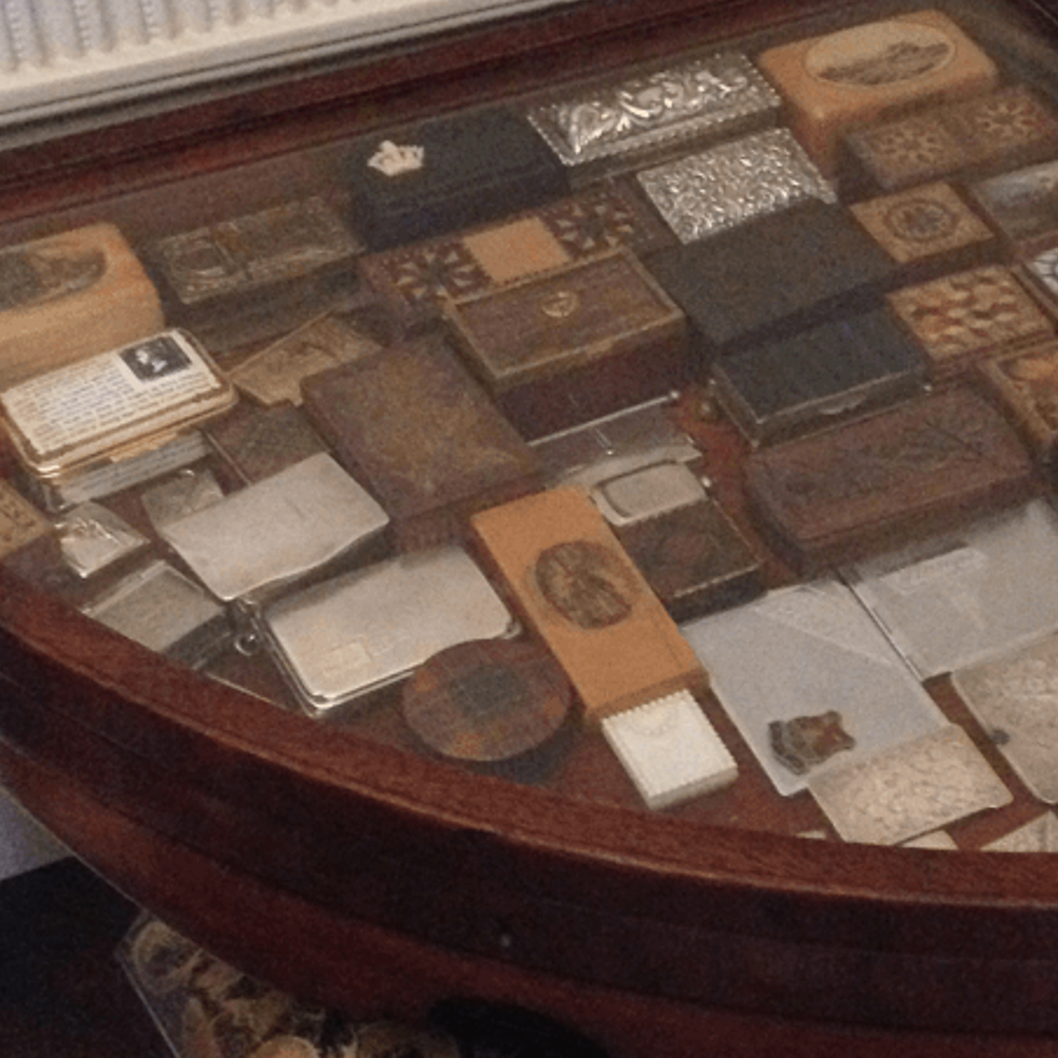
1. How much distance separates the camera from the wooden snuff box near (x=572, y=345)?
46.2 inches
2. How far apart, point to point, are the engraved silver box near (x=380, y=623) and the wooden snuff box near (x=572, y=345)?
5.4 inches
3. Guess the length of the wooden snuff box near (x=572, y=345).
3.0 inches
